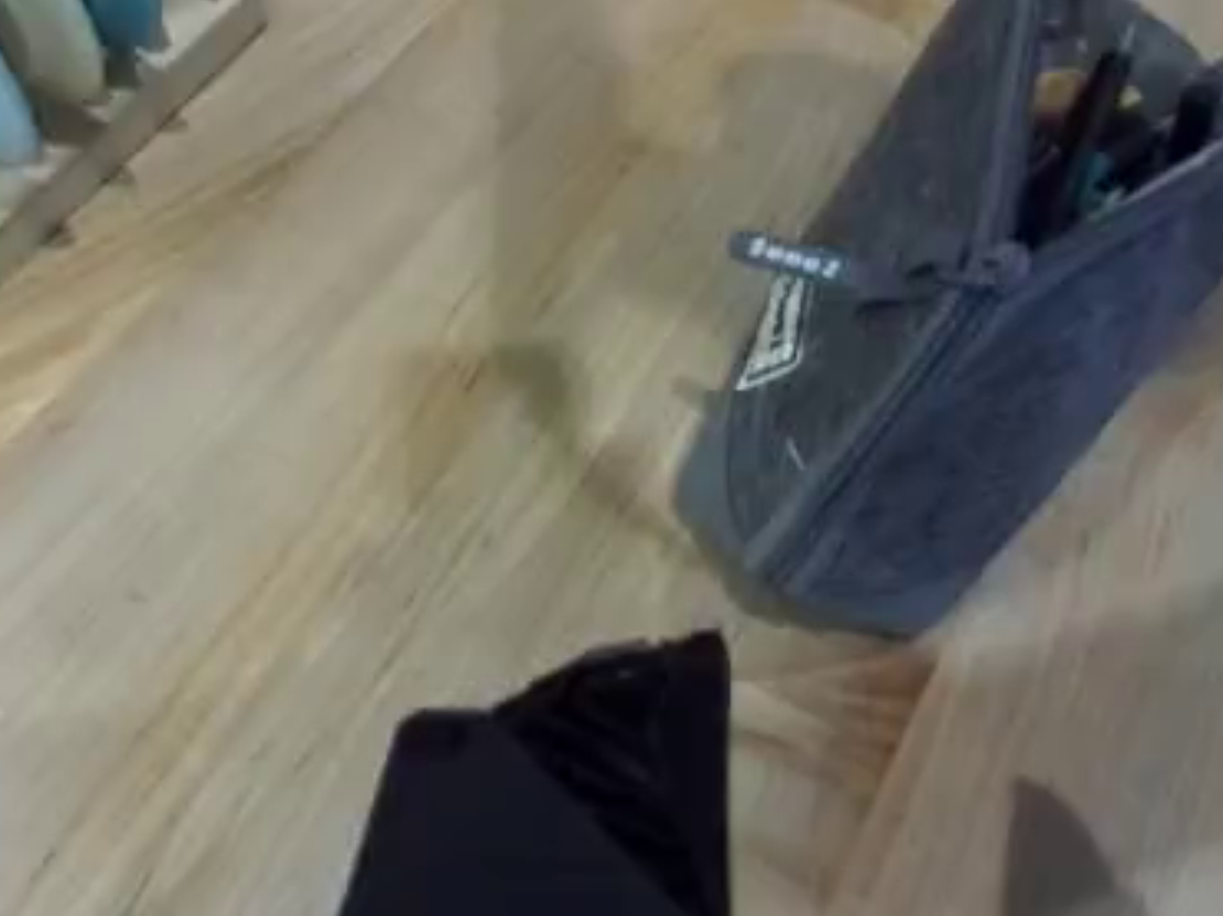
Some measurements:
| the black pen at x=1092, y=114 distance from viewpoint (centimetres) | 35.3 |
